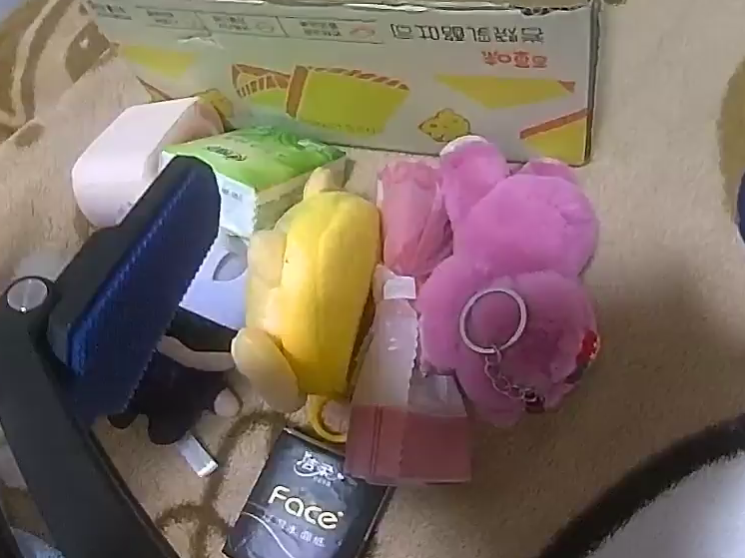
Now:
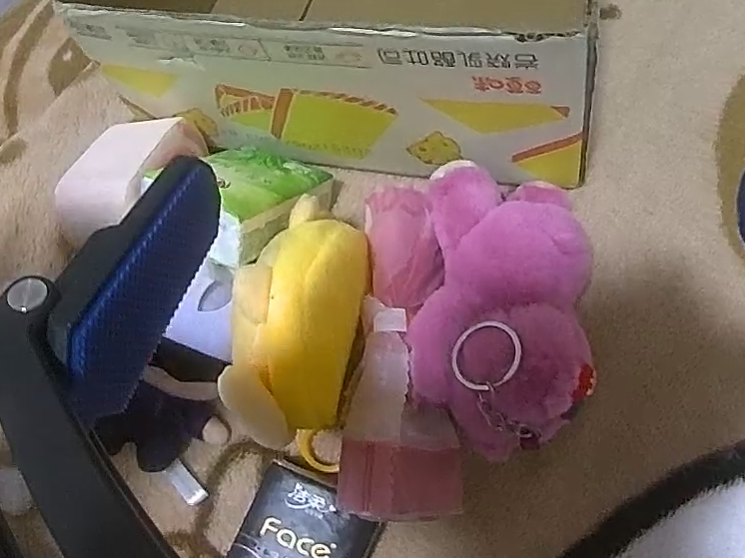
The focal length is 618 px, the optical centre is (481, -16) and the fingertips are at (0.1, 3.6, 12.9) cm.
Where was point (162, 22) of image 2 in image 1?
[182, 1]
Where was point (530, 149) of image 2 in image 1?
[538, 124]
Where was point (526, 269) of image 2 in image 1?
[533, 238]
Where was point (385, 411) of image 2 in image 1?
[394, 376]
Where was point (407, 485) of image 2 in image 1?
[415, 450]
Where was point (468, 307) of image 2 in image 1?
[476, 274]
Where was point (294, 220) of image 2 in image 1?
[308, 192]
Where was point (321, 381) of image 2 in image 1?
[331, 348]
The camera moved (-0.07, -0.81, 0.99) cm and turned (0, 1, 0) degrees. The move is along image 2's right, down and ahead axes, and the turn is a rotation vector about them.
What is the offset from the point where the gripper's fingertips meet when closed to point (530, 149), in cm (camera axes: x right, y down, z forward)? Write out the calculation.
Match in image 1: (538, 124)
Lens distortion: small
Without the rotation = (538, 124) rotated by (0, -1, 0) degrees = (527, 124)
Shift in y = 124 - 149 = -25 px
Pixels from centre = 124 - (-16) = 140 px
Depth = (focal length × move down - pixels from centre × move ahead) / shift = (618 × (-0.81) - 140 × 0.99) / (-25) = (-500.58 - 138.6) / (-25) = -639.18 / (-25) = 25.6 cm
Right of the camera ≈ 2.1 cm
Down from the camera ≈ 7.0 cm
Offset = (right, down, depth) - fingertips = (2.1, 7.0, 25.6) - (0.1, 3.6, 12.9) = (2.0, 3.4, 12.7) cm
Between the fingers? no
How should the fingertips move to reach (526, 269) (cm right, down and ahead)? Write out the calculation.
Match in image 1: (533, 238)
Lens distortion: too large to triangulate
Estimated depth ≈ 19.7 cm
Right of the camera ≈ 1.6 cm
Down from the camera ≈ 9.8 cm
Offset = (right, down, depth) - fingertips = (1.6, 9.8, 19.7) - (0.1, 3.6, 12.9) = (1.5, 6.2, 6.8) cm
Between the fingers? no
